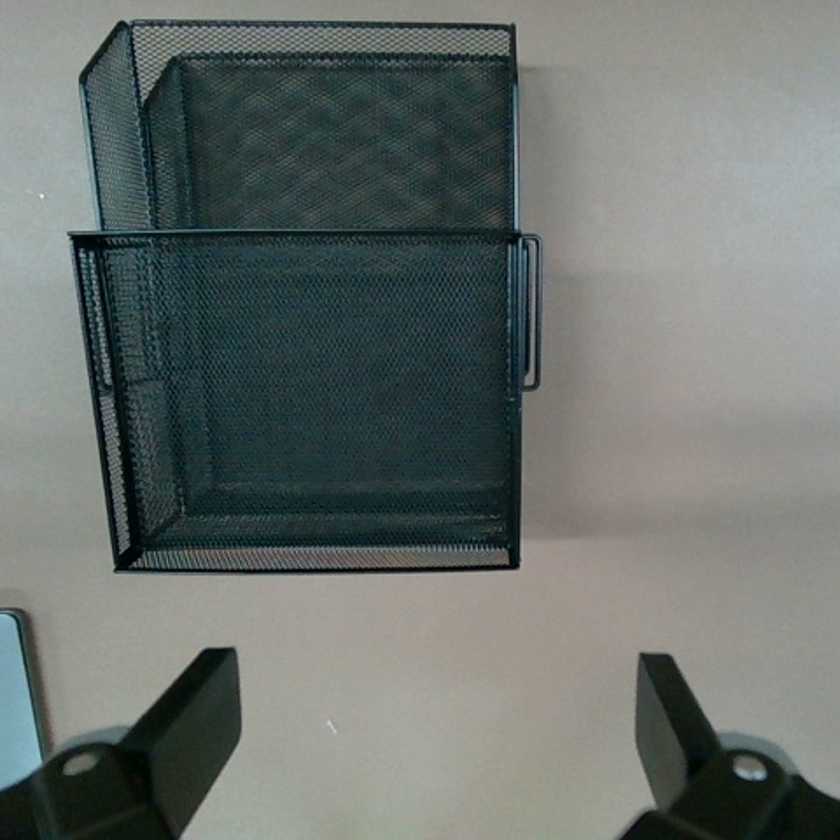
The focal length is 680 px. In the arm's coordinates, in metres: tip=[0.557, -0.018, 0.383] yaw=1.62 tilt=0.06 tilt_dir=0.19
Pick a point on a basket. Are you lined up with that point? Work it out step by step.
Basket: at (354, 398)
Where the gripper would land: (466, 414)
Offset right in the picture ≈ -0.087 m
Offset up in the picture ≈ 0.015 m
Picture right, in the arm's axes = (cos(yaw), sin(yaw)) = (cos(1.62), sin(1.62)) = (-0.049, 0.999)
Picture up, in the arm's axes = (-sin(yaw), cos(yaw)) = (-0.999, -0.049)
Move = offset right * picture right + offset up * picture up = -0.087 * (-0.049, 0.999) + 0.015 * (-0.999, -0.049) = (-0.011, -0.088) m
Target = tip + move = (0.557, -0.018) + (-0.011, -0.088) = (0.546, -0.106) m
Distance to move = sqrt((-0.011)^2 + (-0.088)^2) = 0.089 m
Lined up (within 0.02 m)? 0.089 >= 0.02, so no
